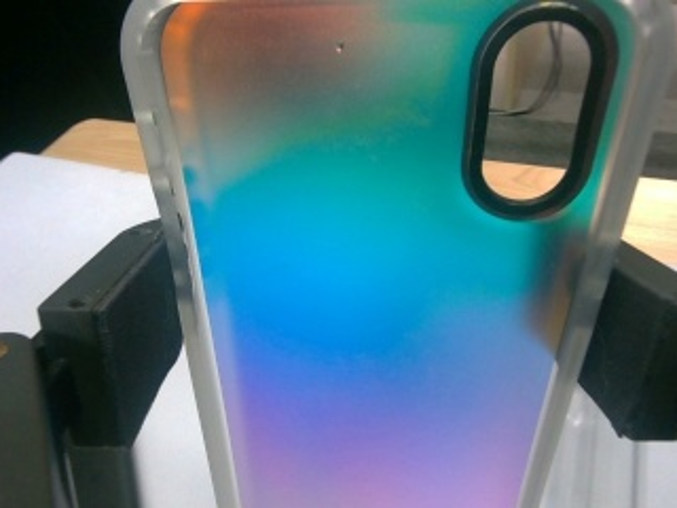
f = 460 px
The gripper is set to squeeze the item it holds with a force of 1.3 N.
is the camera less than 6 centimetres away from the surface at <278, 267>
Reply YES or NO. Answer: NO
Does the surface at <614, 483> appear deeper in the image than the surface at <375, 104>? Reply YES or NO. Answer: YES
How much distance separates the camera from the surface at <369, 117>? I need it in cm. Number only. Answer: 6.6
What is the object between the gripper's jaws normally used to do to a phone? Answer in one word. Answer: Protect
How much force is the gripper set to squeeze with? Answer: It is set to squeeze with a force of 1.3 N.
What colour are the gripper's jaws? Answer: Black
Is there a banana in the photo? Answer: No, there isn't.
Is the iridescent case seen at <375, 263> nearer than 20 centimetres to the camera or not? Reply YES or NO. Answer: YES
